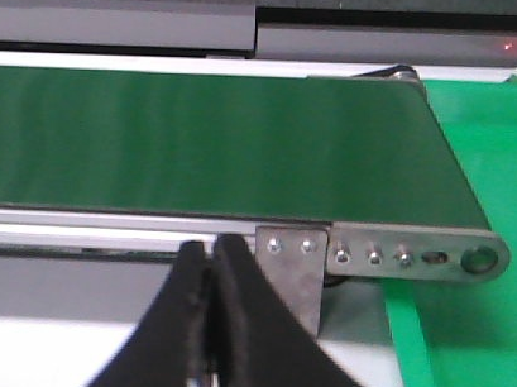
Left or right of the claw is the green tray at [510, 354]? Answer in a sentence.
Horizontally, the green tray at [510, 354] is offset from the gripper to the right.
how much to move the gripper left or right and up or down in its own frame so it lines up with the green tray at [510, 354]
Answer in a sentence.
It's 14.4 cm to the right and 14.7 cm down in the gripper's frame.
